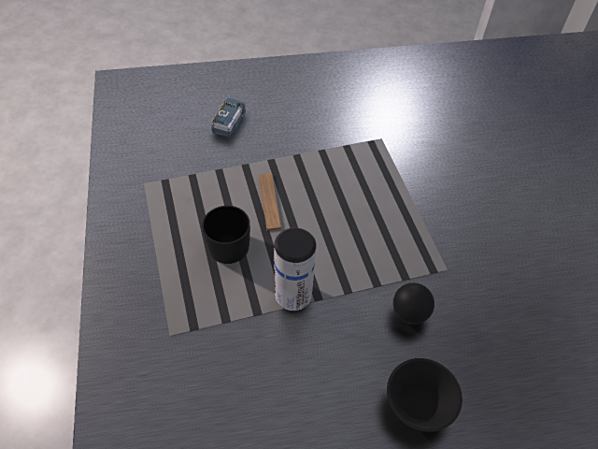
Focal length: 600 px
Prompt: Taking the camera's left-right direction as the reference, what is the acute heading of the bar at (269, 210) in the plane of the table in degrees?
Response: ~81 deg

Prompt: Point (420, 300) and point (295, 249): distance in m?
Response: ~0.188 meters

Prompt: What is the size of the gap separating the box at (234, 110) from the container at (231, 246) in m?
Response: ~0.197 meters

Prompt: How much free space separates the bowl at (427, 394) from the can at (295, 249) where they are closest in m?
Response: ~0.152 meters

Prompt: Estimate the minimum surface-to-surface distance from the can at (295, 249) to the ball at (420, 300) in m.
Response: ~0.113 meters

